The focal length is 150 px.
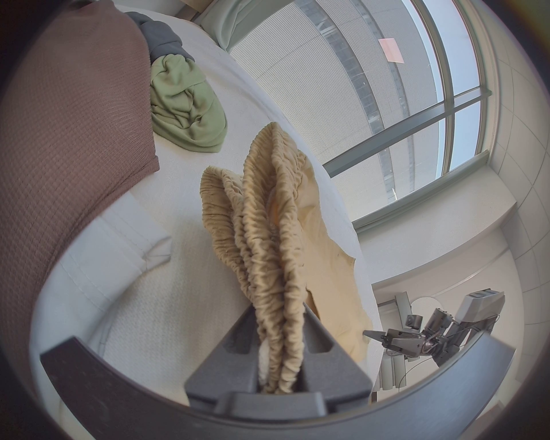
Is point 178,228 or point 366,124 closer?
point 178,228

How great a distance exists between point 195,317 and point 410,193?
232.1cm

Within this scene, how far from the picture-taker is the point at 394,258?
1529 mm

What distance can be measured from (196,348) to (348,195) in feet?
6.222

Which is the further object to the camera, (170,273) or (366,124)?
(366,124)

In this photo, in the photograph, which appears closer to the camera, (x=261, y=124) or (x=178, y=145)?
(x=178, y=145)

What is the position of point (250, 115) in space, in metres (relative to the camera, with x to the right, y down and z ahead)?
(-0.056, -0.240, 0.293)

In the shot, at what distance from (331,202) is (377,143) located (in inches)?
40.40

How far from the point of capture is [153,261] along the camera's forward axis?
69mm

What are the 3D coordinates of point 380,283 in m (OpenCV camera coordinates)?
(1.390, 0.826, 1.612)

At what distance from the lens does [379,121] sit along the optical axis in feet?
3.402

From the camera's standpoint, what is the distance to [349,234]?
765 mm

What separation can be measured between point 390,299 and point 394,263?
0.714m

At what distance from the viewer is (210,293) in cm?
9.3

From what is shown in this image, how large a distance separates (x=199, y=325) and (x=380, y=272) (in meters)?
2.139

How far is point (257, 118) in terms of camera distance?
12.59 inches

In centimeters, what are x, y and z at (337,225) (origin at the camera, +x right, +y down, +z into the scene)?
(24.7, 1.8, 56.1)

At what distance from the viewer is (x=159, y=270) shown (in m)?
0.073

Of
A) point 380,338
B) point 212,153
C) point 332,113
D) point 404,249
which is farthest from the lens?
point 404,249

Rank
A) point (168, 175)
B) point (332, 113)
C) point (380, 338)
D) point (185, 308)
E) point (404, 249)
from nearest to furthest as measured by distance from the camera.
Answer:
point (185, 308) → point (168, 175) → point (380, 338) → point (332, 113) → point (404, 249)

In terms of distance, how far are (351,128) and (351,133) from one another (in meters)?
0.055

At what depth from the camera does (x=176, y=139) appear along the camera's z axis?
11.0 cm

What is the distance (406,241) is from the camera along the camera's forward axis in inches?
58.31
